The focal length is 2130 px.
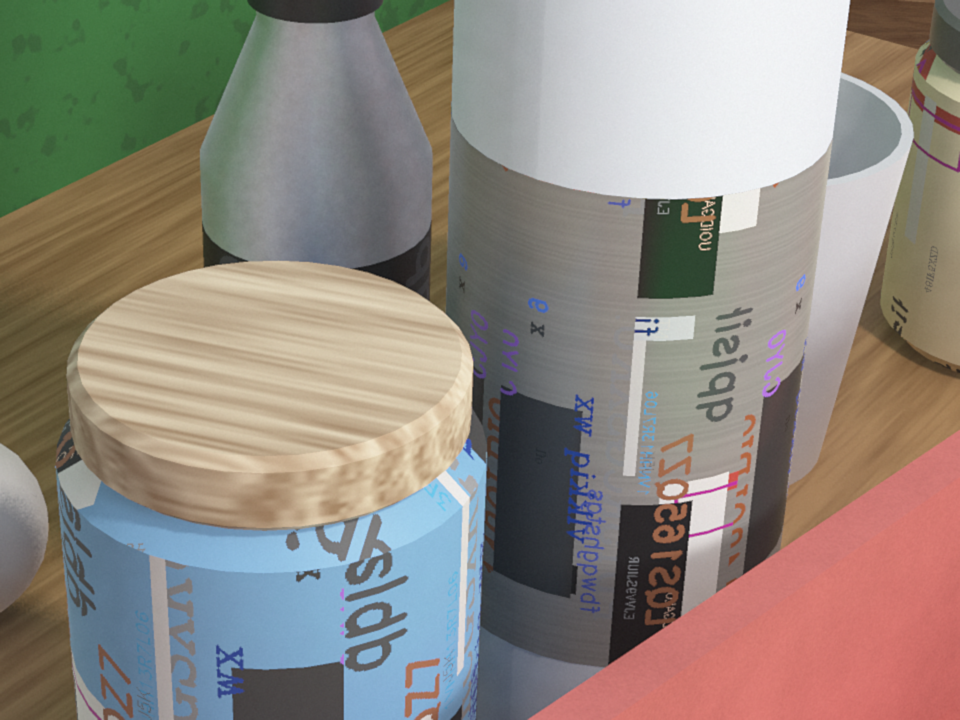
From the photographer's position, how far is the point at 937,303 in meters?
0.625

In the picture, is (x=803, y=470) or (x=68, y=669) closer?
(x=68, y=669)

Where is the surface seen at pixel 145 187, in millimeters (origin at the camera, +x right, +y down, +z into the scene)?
(-114, -59, 726)

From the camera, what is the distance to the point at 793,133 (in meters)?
0.398

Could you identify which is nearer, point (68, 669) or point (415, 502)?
point (415, 502)

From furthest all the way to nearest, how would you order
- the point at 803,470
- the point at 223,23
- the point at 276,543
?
the point at 223,23 → the point at 803,470 → the point at 276,543

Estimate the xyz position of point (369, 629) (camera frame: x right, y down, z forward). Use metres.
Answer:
(-0.019, 0.047, 0.369)

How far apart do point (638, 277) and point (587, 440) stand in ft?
0.125

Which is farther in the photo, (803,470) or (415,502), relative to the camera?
(803,470)

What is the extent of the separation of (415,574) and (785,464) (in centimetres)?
11.0

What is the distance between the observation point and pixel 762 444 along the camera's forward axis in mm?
434

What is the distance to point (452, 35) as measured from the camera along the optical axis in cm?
85.1

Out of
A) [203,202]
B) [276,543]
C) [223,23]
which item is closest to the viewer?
[276,543]

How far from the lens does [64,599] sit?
529 mm

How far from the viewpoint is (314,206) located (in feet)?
1.524

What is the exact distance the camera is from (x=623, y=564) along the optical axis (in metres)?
0.436

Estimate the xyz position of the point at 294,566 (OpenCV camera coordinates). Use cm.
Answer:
(-3.1, 3.5, 35.8)

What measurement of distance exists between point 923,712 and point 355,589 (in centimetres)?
18.0

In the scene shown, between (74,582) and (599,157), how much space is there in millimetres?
122

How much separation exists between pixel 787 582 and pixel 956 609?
77 millimetres

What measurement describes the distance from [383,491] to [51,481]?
23.4 centimetres

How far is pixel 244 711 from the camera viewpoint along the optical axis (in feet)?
1.221

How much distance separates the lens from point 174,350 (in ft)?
1.244
